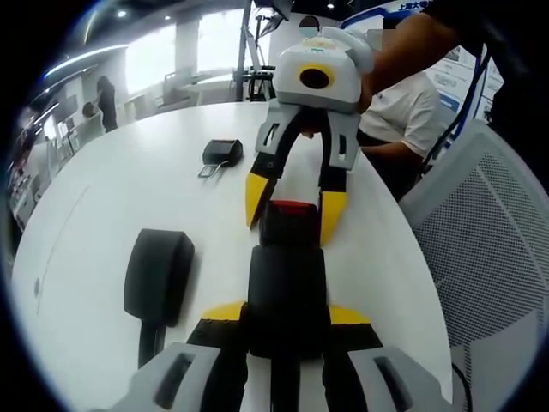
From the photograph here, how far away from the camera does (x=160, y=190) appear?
0.202m

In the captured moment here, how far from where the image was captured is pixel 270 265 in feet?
0.357

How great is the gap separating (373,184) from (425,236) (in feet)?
0.363

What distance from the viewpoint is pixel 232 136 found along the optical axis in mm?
313

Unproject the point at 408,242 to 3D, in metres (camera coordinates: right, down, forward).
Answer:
(0.149, 0.026, 0.176)

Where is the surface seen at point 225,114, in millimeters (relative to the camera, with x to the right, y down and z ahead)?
(-155, -286, 414)

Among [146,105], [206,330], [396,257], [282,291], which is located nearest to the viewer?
[206,330]

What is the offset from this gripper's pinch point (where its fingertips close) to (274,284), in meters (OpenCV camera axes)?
(-0.008, -0.021, -0.014)

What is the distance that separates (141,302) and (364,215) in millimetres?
234

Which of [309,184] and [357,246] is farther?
[309,184]

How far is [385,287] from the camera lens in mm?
140

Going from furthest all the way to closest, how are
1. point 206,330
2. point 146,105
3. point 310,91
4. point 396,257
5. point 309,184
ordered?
point 146,105
point 309,184
point 396,257
point 310,91
point 206,330

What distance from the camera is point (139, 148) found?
28.8 centimetres

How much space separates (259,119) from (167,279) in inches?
15.69

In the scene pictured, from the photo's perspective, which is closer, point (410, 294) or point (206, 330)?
point (206, 330)

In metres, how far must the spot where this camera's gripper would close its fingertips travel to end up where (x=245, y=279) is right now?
0.042

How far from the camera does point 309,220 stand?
0.486ft

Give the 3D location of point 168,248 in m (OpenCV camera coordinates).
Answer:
(-0.085, 0.021, 0.116)

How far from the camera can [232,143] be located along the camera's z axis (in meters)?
0.233

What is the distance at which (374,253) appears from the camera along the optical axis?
164 mm

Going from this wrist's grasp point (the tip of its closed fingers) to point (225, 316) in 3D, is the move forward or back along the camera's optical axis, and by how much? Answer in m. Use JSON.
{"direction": "back", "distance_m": 0.029}

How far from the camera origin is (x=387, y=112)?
58.5cm

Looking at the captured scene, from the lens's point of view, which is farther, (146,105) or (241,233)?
(146,105)

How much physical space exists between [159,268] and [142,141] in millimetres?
402

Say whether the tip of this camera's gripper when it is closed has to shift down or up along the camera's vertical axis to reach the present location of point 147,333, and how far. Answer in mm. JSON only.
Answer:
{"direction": "down", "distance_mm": 29}

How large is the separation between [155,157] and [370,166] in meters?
0.388

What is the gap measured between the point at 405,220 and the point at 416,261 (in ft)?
0.208
